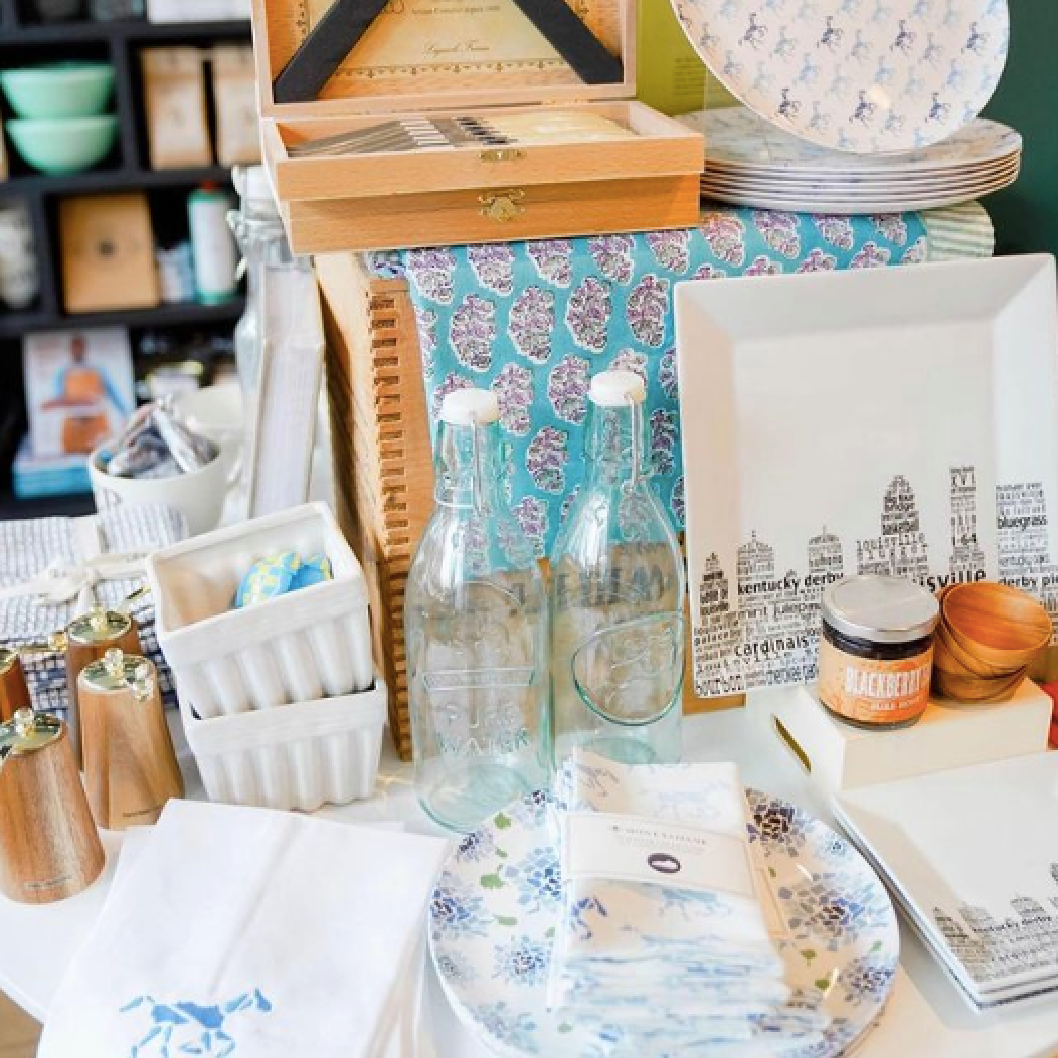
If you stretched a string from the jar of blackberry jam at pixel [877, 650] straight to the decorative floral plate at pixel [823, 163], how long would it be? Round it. 0.3m
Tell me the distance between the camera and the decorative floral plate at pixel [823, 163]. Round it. 1.3m
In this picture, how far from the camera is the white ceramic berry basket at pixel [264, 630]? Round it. 1.2m
